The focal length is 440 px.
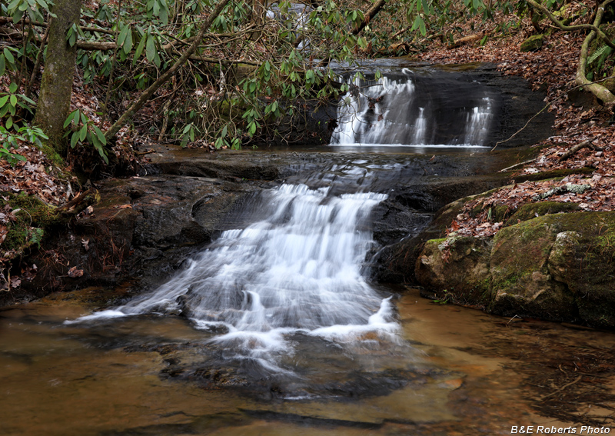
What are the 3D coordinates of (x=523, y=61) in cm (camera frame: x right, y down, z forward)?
(659, -478, 1349)

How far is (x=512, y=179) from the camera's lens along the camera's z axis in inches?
258

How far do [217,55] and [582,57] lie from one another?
25.4 feet

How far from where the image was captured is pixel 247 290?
552cm

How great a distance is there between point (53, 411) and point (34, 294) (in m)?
2.78

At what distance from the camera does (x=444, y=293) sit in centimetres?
520

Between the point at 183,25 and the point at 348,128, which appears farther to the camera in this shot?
the point at 348,128

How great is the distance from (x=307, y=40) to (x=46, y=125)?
181 inches

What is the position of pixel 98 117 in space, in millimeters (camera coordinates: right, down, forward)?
(-4161, -2000, 8797)

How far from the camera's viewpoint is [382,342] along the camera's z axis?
13.8ft

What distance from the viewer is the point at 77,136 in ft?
16.6

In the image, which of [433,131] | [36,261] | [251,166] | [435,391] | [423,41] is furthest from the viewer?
[423,41]

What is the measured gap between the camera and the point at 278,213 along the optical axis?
24.0ft

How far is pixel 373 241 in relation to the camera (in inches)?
253

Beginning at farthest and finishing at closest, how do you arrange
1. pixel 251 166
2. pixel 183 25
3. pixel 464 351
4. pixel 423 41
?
pixel 423 41 → pixel 251 166 → pixel 183 25 → pixel 464 351

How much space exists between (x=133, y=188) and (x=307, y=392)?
4.99 m

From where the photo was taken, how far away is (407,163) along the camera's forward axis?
8406mm

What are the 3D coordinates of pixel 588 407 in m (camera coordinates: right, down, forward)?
(1.75, 1.18, 2.75)

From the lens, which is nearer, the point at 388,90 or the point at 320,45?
the point at 320,45

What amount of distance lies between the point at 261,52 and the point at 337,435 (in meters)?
6.81

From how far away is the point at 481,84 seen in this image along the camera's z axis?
1288 centimetres

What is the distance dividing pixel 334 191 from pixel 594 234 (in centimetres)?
417

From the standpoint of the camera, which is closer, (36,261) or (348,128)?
(36,261)
